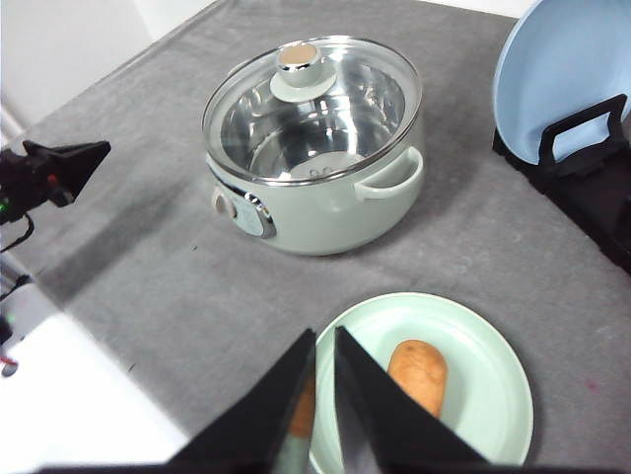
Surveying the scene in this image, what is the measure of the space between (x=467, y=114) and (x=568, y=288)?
0.945ft

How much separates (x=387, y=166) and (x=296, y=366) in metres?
0.349

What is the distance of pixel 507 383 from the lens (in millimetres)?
395

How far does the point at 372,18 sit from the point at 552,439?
28.90 inches

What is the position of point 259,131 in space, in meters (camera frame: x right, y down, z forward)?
(-0.079, -0.127, 0.547)

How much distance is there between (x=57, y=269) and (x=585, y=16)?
691 millimetres

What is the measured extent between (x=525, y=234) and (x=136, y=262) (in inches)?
18.48

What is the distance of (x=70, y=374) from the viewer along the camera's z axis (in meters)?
0.490

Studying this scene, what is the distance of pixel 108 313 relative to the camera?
20.85 inches

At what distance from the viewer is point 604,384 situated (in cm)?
39.2

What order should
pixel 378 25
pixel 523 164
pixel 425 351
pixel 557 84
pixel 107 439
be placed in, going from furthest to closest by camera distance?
pixel 378 25, pixel 523 164, pixel 557 84, pixel 107 439, pixel 425 351

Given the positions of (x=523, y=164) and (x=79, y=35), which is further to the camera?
(x=79, y=35)

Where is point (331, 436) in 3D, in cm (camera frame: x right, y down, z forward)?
(0.7, 17.9, 39.9)

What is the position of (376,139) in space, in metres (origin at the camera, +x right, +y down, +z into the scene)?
(0.064, -0.118, 0.550)

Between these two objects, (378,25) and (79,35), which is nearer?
(378,25)

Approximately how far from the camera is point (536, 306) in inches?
17.47

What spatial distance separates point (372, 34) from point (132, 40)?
108.0cm

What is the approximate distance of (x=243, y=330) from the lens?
1.589ft

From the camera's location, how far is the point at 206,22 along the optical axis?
3.044ft

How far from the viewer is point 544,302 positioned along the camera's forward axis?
0.445 m

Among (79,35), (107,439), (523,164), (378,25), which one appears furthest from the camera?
(79,35)

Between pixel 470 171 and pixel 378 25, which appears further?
pixel 378 25

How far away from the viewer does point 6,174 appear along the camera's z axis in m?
0.451
